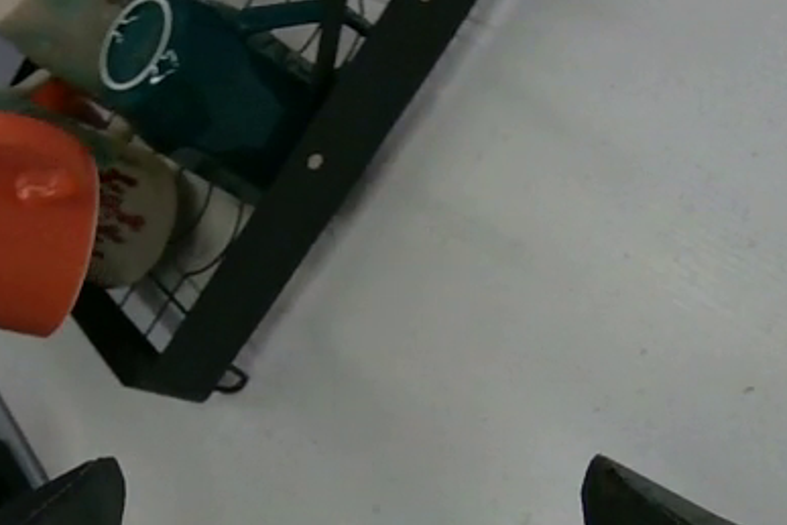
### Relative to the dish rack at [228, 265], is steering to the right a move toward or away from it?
away from

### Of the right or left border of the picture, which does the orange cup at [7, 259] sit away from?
right

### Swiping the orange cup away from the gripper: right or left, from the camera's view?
left

